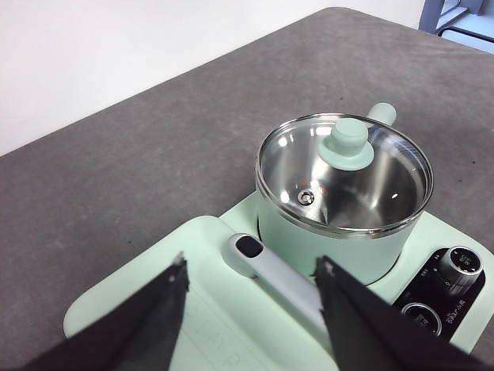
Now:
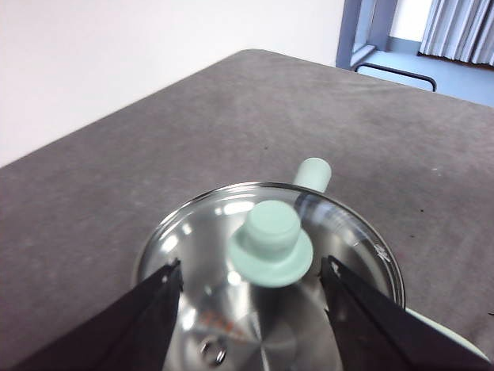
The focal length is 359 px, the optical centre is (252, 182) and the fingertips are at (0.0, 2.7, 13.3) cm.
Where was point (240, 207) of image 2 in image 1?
[325, 131]
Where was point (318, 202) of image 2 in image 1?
[382, 133]
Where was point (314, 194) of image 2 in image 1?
[380, 125]
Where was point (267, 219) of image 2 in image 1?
[347, 127]
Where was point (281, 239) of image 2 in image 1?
[354, 140]
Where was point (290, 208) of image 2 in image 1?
[362, 123]
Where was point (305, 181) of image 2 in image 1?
[374, 119]
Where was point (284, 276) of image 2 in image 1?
[353, 165]
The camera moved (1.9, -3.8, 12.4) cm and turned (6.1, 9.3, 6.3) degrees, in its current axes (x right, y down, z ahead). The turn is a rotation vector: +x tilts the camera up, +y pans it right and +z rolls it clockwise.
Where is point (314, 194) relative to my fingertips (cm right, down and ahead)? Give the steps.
Same point in image 1: (380, 125)
Lens distortion: small
With the camera's turn undone = (380, 125) rotated by (-6.1, -9.3, -6.3) degrees = (312, 155)
Shift in y = 155 − 194 = -39 px
Pixels from centre = 155 − 182 = -27 px
Depth = (focal length × move down − pixels from centre × move ahead) ÷ shift = (359 × (-3.8) − (-27) × 12.4) ÷ (-39) = (-1364.2 − (-334.8)) ÷ (-39) = -1029.4 ÷ (-39) = 26.4 cm
Right of the camera = (x − centre x) × depth ÷ focal length = (314 − 252) × 26.4 ÷ 359 = 4.6 cm
Down from the camera = (y − centre y) × depth ÷ focal length = (194 − 182) × 26.4 ÷ 359 = 0.9 cm
From the fingertips = (right, down, depth) − fingertips = (4.6, 0.9, 26.4) − (0.0, 2.7, 13.3) = (4.6, -1.8, 13.1) cm
Between the fingers? no
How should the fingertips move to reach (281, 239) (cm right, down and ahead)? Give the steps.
Same point in image 1: (354, 140)
Lens distortion: small
With the camera's turn undone = (354, 140) rotated by (-6.1, -9.3, -6.3) degrees = (290, 172)
Shift in y = 172 − 239 = -67 px
Pixels from centre = 172 − 182 = -10 px
Depth = (focal length × move down − pixels from centre × move ahead) ÷ shift = (359 × (-3.8) − (-10) × 12.4) ÷ (-67) = (-1364.2 − (-124)) ÷ (-67) = -1240.2 ÷ (-67) = 18.5 cm
Right of the camera = (x − centre x) × depth ÷ focal length = (281 − 252) × 18.5 ÷ 359 = 1.5 cm
Down from the camera = (y − centre y) × depth ÷ focal length = (239 − 182) × 18.5 ÷ 359 = 2.9 cm
From the fingertips = (right, down, depth) − fingertips = (1.5, 2.9, 18.5) − (0.0, 2.7, 13.3) = (1.5, 0.2, 5.2) cm
Between the fingers? no
